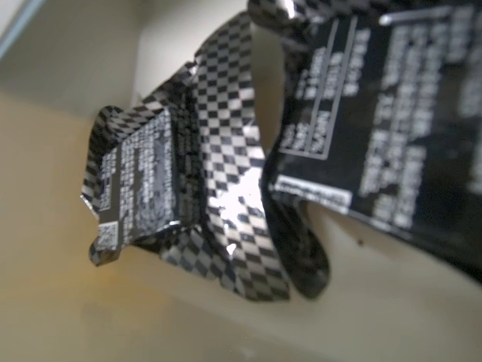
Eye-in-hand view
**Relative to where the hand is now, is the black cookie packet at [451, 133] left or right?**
right

